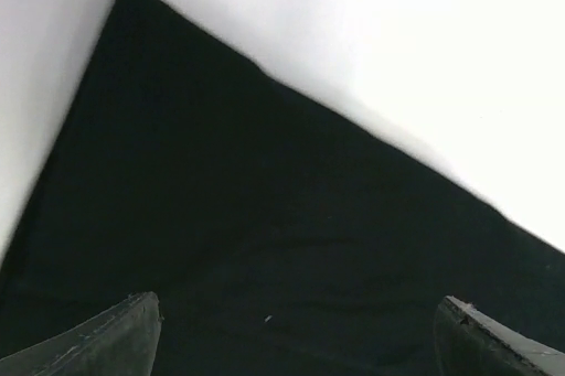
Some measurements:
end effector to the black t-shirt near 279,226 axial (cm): 8.5
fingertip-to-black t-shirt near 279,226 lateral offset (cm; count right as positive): -0.6
